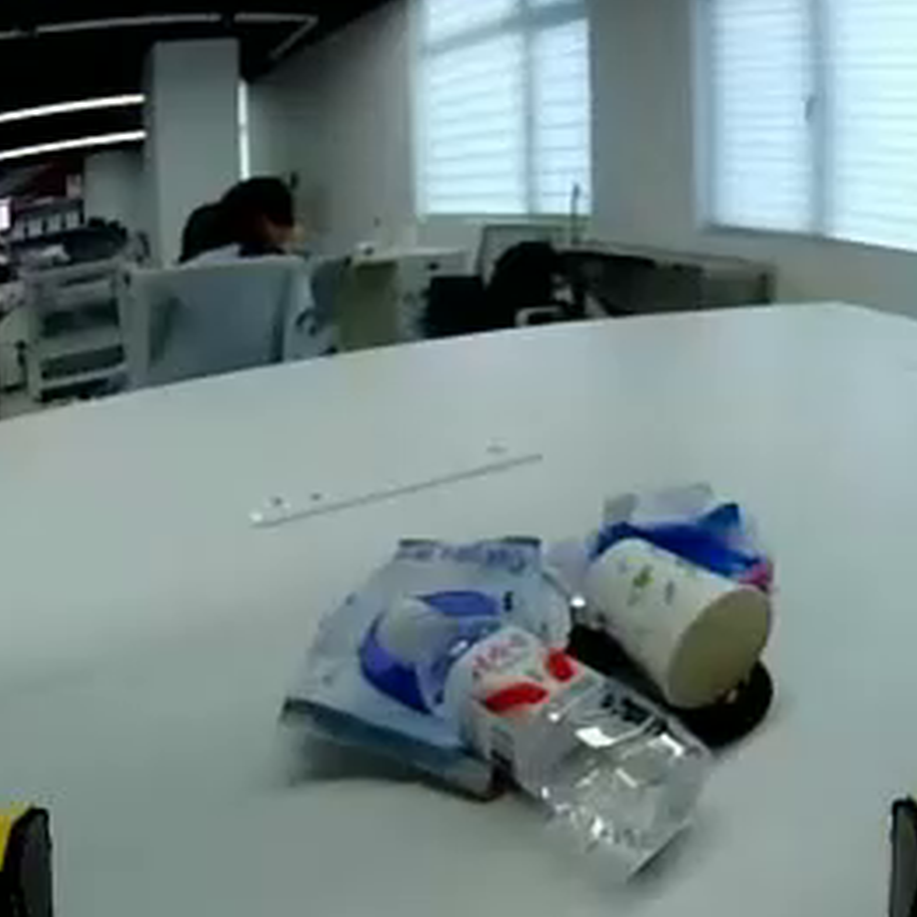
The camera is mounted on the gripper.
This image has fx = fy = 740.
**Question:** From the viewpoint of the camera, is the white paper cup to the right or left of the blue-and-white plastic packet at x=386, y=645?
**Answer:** right

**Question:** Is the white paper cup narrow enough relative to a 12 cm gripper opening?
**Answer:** yes

